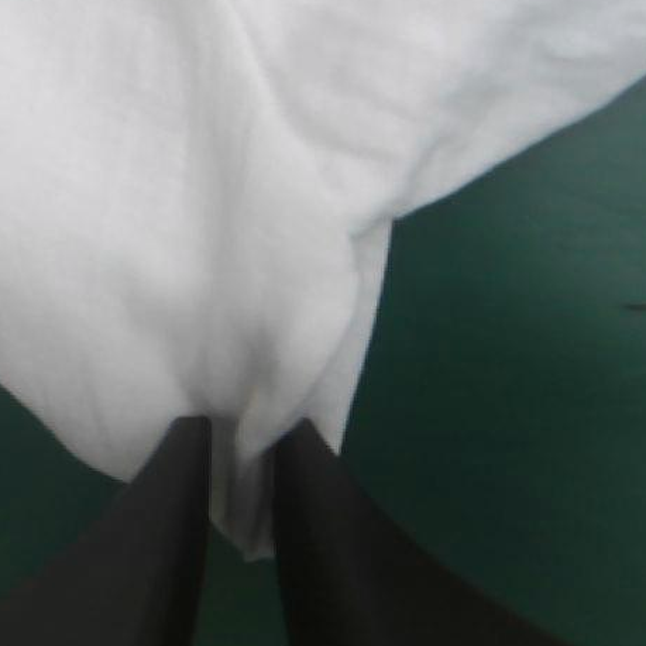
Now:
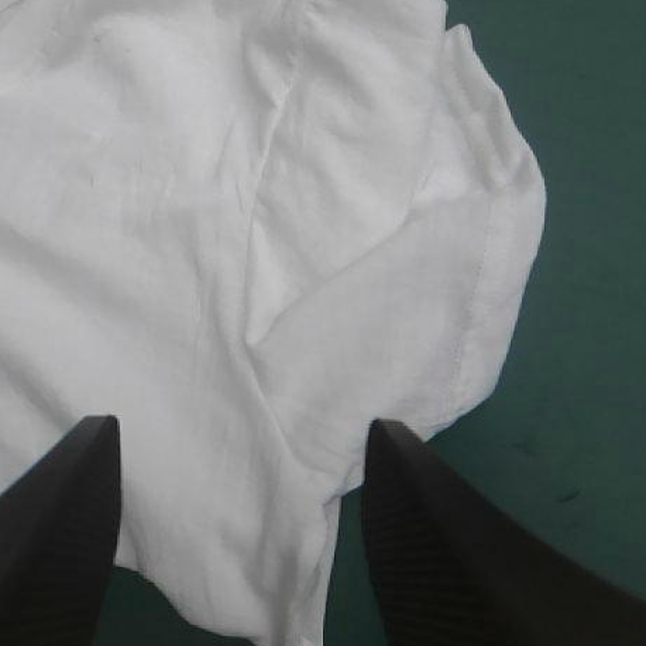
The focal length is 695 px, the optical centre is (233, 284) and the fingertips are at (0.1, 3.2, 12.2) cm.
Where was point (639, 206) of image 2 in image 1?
out of view
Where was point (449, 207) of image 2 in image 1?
out of view
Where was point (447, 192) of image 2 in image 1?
out of view
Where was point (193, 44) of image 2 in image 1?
out of view
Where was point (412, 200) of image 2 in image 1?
out of view
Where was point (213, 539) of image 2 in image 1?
[105, 306]
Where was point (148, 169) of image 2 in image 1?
out of view
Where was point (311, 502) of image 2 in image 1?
[322, 229]
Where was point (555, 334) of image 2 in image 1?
out of view
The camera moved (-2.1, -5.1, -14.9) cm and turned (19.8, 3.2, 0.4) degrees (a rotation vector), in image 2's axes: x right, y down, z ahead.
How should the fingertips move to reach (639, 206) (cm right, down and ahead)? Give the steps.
Match in image 1: out of view, so can't triangulate
Depth ≈ 25.3 cm
Right of the camera ≈ 14.6 cm
Down from the camera ≈ -2.8 cm
Offset = (right, down, depth) − fingertips = (14.6, -2.8, 25.3) − (0.1, 3.2, 12.2) = (14.5, -6.0, 13.1) cm
Would closing now pinch that exact spot? no
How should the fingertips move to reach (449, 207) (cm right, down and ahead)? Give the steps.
Match in image 1: out of view, so can't triangulate
Depth ≈ 26.6 cm
Right of the camera = (x − centre x) × depth / focal length = (449 − 233) × 26.6 / 695 = 8.3 cm
Down from the camera = (y − centre y) × depth / focal length = (207 − 284) × 26.6 / 695 = -2.9 cm
Offset = (right, down, depth) − fingertips = (8.3, -2.9, 26.6) − (0.1, 3.2, 12.2) = (8.2, -6.1, 14.4) cm
Would closing now pinch that exact spot? no
